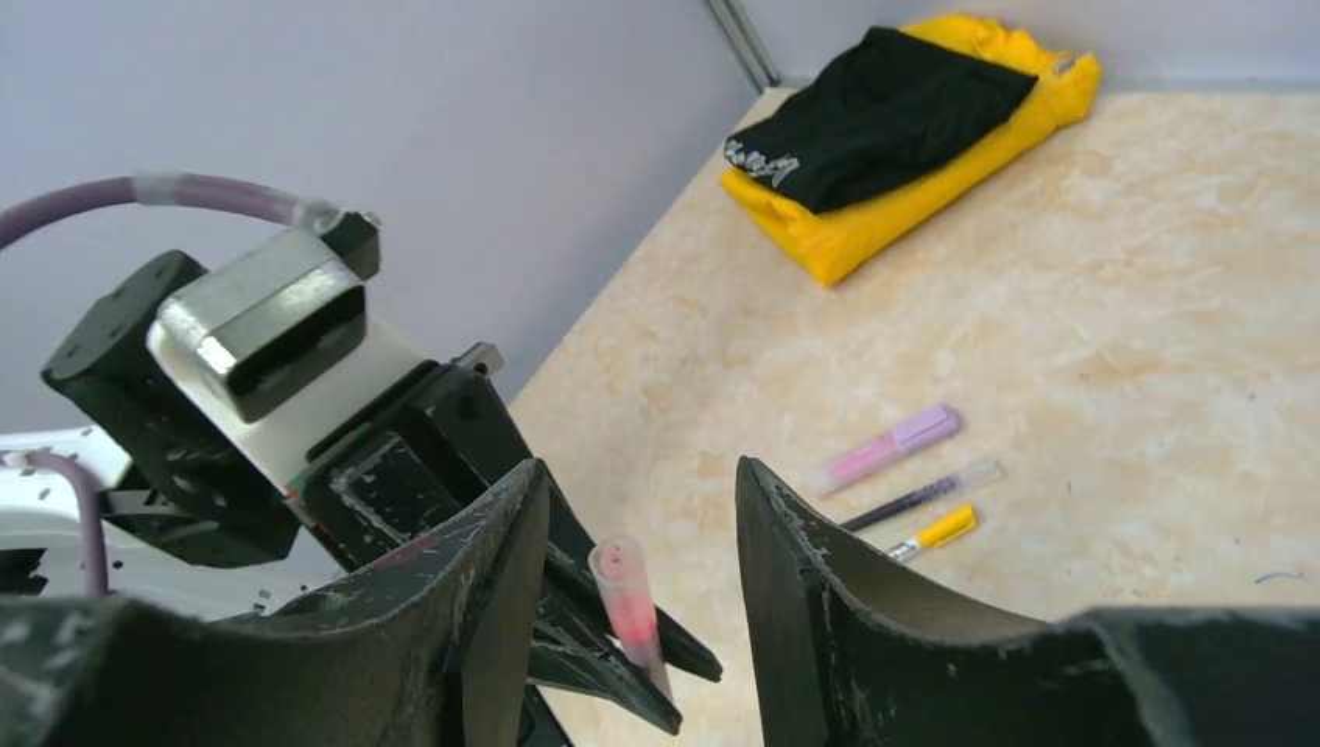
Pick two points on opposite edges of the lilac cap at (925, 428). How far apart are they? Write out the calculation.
True span ≈ 4.7 cm
Edges: (897, 443), (957, 413)
Span in the image = √((957 − 897)² + (443 − 413)²) = 67 px
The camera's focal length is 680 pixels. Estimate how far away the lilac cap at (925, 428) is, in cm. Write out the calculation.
Distance from the camera = focal length × true span / span in the image = 680 × 4.7 / 67 = 47.7 cm
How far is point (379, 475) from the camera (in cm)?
18.7
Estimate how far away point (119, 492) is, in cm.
29.8
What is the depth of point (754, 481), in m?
0.125
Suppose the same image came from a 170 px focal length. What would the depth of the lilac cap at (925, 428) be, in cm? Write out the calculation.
Distance from the camera = focal length × true span / span in the image = 170 × 4.7 / 67 = 11.9 cm
